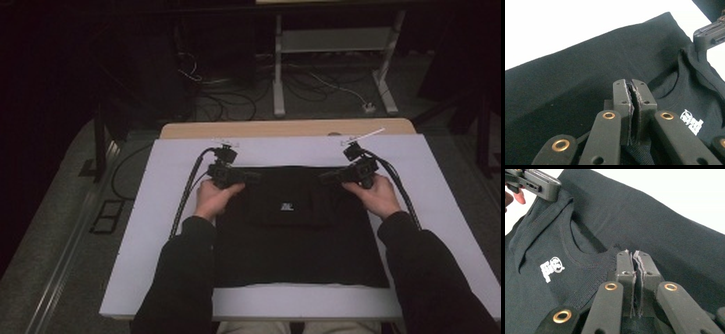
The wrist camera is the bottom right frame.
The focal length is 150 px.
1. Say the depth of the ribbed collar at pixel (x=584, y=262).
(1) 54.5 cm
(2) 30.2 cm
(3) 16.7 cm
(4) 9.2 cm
3
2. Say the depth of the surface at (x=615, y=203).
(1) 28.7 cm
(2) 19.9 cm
2
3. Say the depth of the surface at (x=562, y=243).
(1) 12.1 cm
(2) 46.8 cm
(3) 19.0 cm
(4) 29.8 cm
3
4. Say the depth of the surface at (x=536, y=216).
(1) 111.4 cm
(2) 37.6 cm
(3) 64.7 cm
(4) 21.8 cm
4
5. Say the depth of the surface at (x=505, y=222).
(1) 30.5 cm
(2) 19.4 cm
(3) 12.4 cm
1
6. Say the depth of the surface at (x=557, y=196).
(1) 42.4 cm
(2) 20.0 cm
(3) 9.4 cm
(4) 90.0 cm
2
